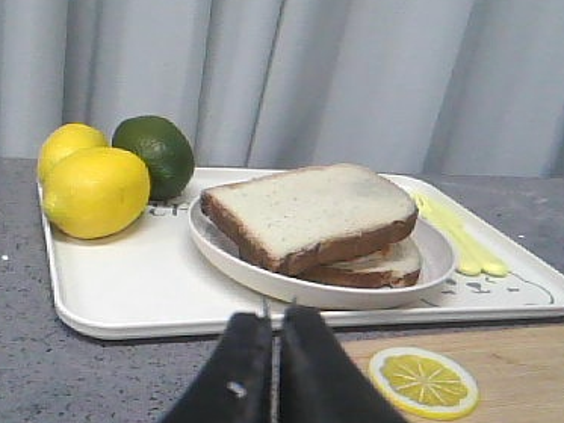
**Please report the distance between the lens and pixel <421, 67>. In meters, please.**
0.813 meters.

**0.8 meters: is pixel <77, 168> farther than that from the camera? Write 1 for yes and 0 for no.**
0

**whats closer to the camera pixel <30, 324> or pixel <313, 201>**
Pixel <30, 324>.

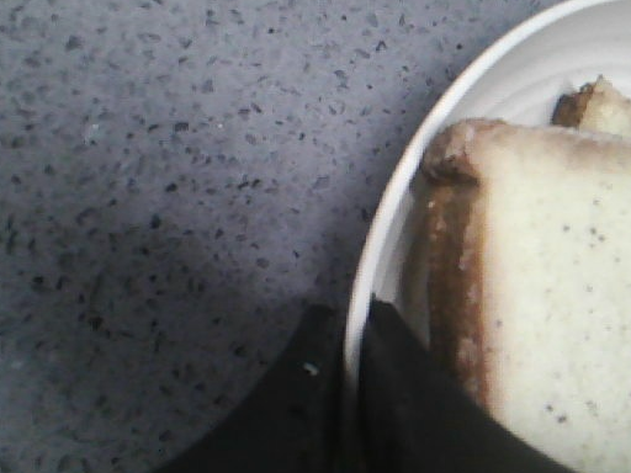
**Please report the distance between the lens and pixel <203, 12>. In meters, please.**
0.125 meters.

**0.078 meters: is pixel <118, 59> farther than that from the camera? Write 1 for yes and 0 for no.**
1

